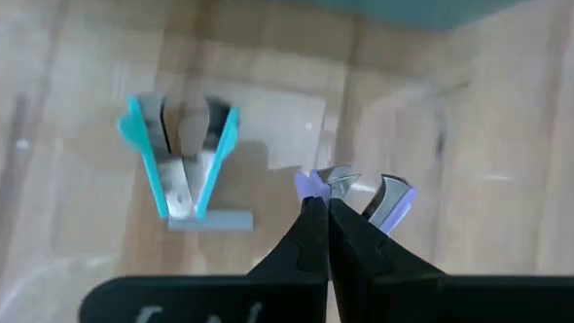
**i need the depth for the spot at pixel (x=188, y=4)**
Roughly 148mm.

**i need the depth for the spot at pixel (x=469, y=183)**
Roughly 173mm.

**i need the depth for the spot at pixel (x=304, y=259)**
Roughly 64mm.

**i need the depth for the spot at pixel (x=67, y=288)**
Roughly 137mm.

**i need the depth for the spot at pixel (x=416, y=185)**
Roughly 167mm.

